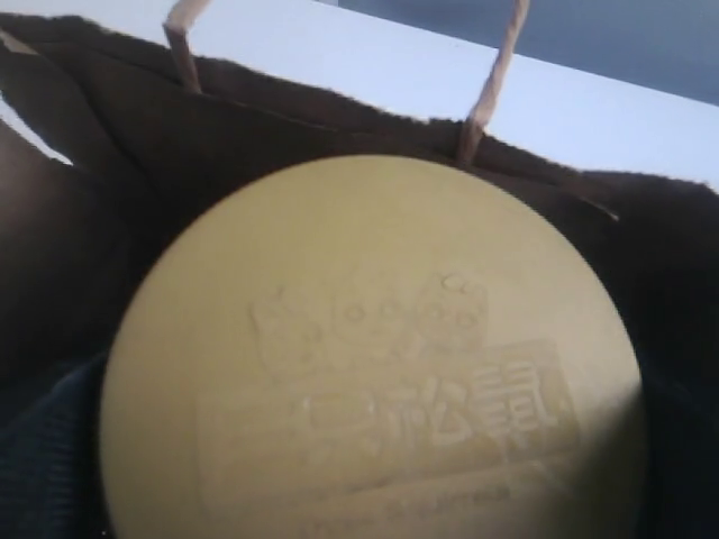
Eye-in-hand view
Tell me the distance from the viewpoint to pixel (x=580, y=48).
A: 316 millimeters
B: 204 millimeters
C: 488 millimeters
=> C
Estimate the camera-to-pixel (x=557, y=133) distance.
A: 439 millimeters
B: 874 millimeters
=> A
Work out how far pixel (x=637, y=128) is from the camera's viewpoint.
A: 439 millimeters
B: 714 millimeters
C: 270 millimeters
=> A
